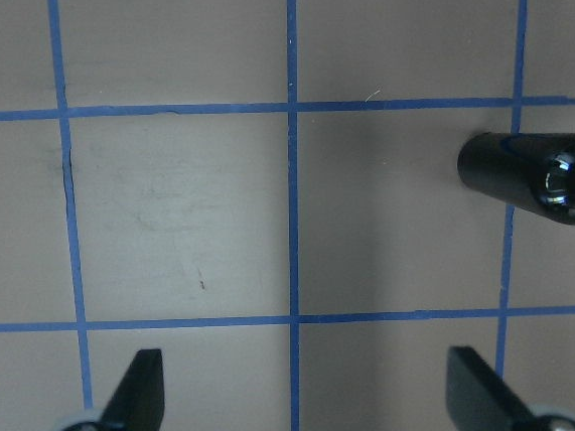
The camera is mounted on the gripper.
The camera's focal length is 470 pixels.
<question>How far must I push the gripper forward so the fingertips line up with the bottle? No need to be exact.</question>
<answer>21 cm</answer>
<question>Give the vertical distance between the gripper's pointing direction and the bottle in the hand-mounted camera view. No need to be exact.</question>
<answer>up 5 cm</answer>
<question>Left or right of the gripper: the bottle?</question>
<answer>right</answer>
